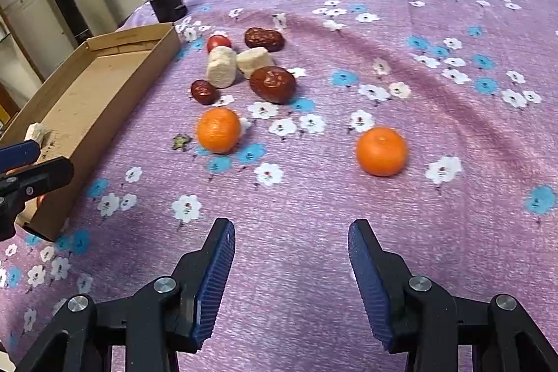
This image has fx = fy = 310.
### If a tool must reach the red tomato seen at (216, 39) from the side not facing the orange fruit seen at (381, 152), is that left or right, from the camera's view?
left

### To push the purple flowered cloth seen at (538, 134) off the farther of the photo's left and right edges, which side of it do I poke, left or right?
right

### Is the orange fruit seen at (381, 152) more or less of a hazard to an arm working on the left side of the view than to one on the right?
less

### Would the orange fruit seen at (381, 152) need a longer hook than the red tomato seen at (216, 39) to pull it in to the camera?
no

